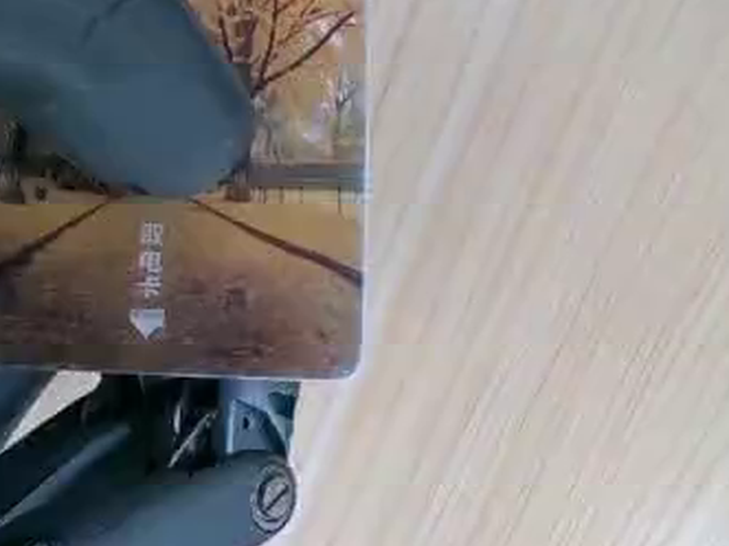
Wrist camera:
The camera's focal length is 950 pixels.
depth reading for the spot at (435, 338) (cm): 17.6
the spot at (453, 1) camera distance (cm): 16.1
estimated depth of the spot at (365, 422) (cm): 17.5
true distance the spot at (655, 406) to the spot at (697, 369) (cm): 1.1
